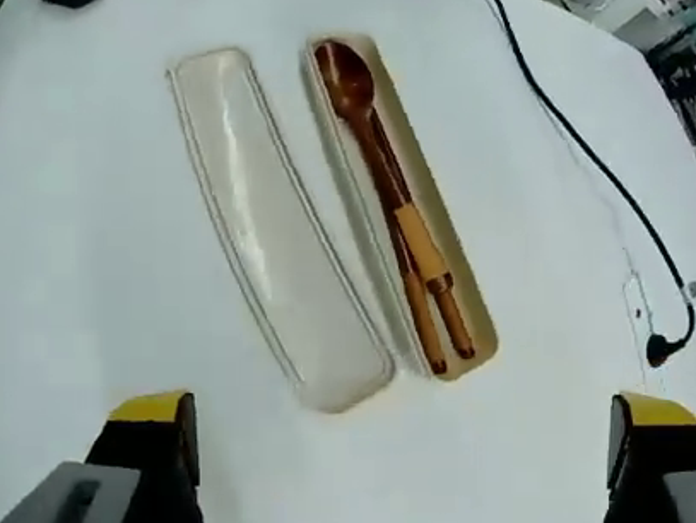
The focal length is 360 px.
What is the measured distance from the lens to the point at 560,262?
26.0cm

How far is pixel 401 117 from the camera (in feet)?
0.737

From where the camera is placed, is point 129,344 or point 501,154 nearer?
point 129,344

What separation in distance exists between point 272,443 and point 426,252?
0.445 ft

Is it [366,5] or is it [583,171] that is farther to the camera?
[583,171]

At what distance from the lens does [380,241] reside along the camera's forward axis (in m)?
0.211

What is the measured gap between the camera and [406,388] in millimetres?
196

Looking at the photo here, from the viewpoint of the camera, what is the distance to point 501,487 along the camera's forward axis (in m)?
0.195

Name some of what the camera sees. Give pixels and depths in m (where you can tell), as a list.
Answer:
- wooden spoon [351,96]: 0.220 m
- beige cutlery case [433,199]: 0.215 m
- black cable [577,134]

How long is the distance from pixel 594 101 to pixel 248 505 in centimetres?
55.2

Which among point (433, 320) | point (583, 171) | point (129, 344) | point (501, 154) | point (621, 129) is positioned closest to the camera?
point (129, 344)

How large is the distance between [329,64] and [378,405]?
21.8 cm

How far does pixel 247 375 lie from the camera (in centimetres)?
17.3

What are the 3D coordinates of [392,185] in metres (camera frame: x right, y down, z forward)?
(0.026, -0.045, 0.211)

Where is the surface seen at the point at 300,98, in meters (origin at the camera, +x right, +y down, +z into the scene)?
(-0.034, -0.108, 0.224)

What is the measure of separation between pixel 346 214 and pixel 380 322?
0.215 ft

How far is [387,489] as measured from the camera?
176 millimetres

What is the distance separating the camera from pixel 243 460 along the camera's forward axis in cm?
16.0
